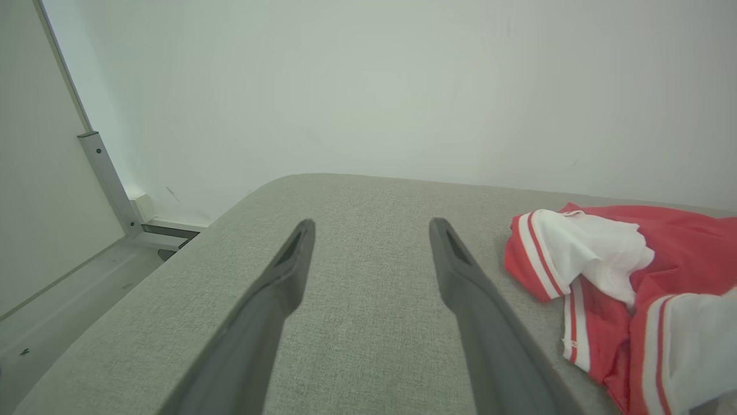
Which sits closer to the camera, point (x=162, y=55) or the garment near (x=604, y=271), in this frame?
the garment near (x=604, y=271)

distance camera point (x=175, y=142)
about 75.4 centimeters

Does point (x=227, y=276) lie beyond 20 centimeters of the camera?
yes

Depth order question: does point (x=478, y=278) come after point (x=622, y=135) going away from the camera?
no

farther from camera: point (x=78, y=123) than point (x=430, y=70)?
yes

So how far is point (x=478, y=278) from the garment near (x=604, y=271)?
about 22.5 centimeters

